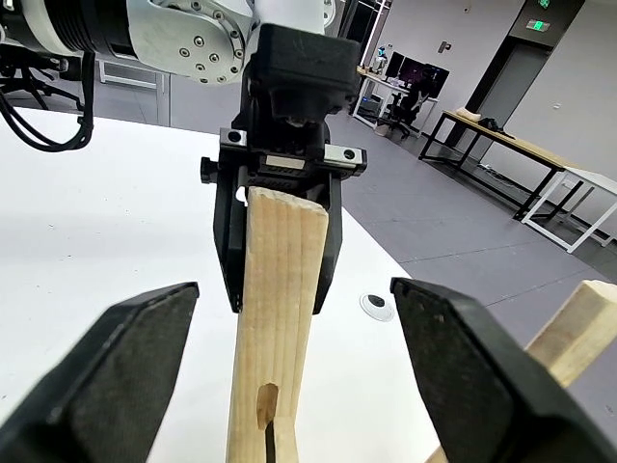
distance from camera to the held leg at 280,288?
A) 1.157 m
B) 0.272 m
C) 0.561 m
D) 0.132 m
D
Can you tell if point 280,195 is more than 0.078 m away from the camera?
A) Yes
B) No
A
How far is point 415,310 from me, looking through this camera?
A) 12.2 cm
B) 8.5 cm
B
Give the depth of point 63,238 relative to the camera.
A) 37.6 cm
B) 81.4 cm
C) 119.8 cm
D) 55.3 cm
A
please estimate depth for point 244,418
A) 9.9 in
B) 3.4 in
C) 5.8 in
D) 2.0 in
C
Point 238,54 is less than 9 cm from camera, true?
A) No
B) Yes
A
